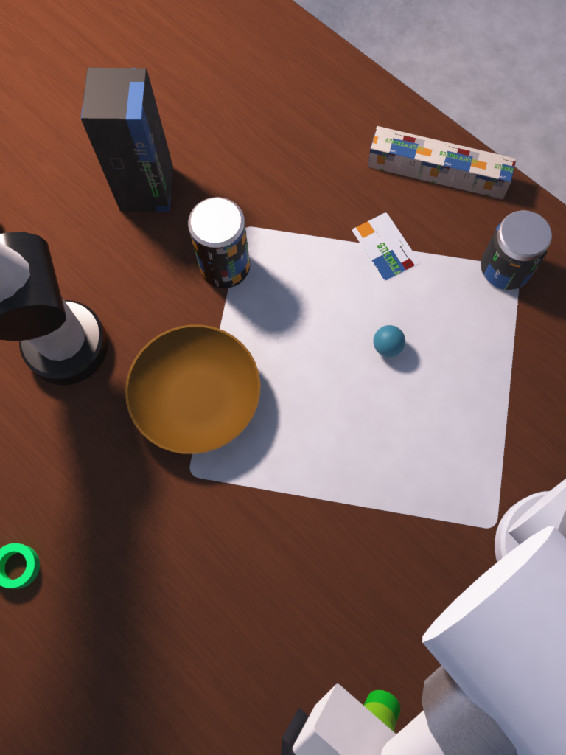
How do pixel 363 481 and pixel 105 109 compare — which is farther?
pixel 363 481

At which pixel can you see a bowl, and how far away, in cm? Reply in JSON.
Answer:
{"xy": [192, 388], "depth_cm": 95.9}

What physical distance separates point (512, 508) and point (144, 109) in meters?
0.615

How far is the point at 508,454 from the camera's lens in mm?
931

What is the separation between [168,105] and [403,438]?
577 millimetres

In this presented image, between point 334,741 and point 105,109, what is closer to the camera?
point 334,741

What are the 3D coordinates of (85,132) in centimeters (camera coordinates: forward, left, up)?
(108.3, 27.8, 34.4)

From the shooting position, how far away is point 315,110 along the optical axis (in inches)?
42.80

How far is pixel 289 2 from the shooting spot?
1.147 m

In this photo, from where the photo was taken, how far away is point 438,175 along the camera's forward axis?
1.028 metres

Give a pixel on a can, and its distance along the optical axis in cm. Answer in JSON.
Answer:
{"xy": [219, 242], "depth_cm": 88.9}

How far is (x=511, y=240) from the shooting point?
0.913 meters

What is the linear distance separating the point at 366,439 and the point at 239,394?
0.543 feet

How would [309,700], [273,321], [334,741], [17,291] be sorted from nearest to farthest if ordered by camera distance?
[334,741], [17,291], [309,700], [273,321]

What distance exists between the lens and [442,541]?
0.900 m

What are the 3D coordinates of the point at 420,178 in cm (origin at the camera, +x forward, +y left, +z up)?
(104.7, -18.7, 27.0)

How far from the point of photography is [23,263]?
0.774m

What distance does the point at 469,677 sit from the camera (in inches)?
15.55

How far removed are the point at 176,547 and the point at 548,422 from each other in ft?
1.555
